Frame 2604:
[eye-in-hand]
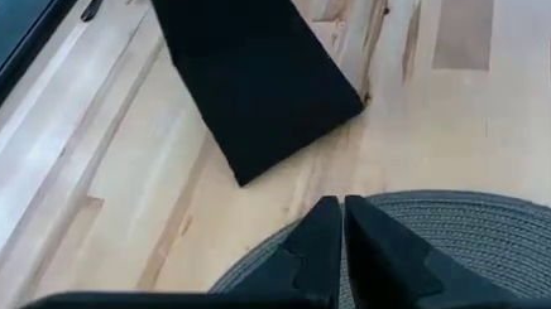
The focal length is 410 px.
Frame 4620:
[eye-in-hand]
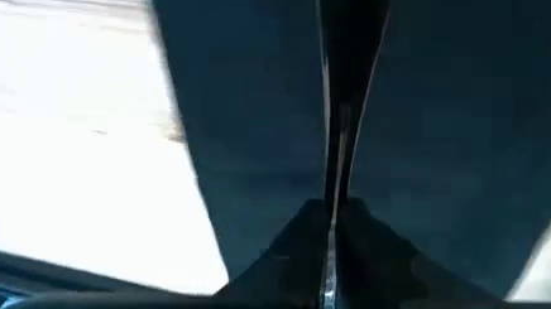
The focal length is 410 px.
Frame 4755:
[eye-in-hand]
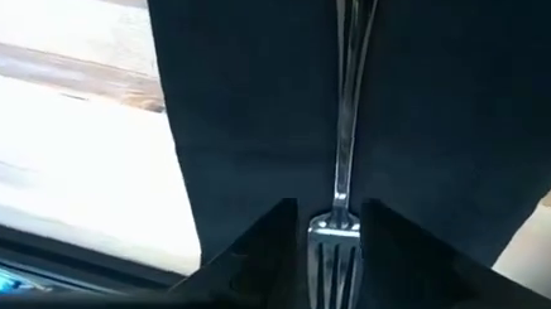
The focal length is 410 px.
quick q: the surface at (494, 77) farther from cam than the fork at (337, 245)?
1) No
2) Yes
1
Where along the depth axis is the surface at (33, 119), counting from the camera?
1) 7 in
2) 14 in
1
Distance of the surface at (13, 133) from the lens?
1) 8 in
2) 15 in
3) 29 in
1
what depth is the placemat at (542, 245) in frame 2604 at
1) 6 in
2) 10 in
2
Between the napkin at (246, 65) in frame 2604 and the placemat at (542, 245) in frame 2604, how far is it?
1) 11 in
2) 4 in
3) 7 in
1
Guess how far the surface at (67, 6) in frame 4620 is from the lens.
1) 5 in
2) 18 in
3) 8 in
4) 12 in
1
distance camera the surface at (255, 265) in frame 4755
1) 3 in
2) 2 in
1
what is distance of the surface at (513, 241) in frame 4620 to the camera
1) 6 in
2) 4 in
1
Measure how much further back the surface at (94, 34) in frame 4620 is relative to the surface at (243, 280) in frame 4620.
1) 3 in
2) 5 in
1
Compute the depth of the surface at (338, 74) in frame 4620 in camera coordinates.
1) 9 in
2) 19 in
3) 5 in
3
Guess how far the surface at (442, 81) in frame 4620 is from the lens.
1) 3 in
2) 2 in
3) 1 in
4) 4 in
4
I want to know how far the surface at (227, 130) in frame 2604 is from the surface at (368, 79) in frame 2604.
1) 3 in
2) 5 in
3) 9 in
2
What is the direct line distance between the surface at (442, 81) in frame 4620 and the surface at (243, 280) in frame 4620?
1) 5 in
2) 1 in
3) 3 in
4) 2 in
3
